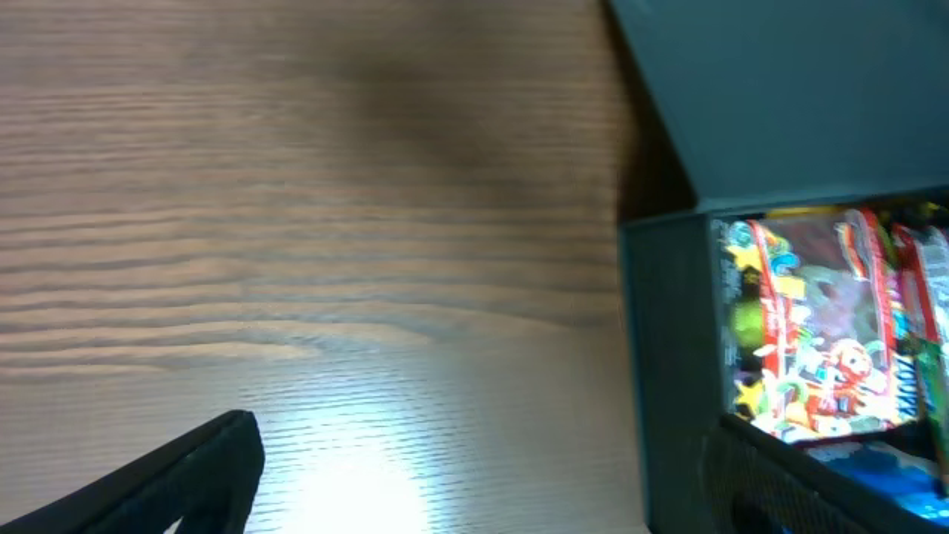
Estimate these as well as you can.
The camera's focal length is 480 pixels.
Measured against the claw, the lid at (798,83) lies right.
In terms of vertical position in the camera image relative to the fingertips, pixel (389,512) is further down.
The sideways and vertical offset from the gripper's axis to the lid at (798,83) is 15.9 centimeters to the right and 5.0 centimeters up.
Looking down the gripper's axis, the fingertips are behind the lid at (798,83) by 18.1 centimeters.
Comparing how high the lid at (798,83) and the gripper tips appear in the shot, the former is higher.
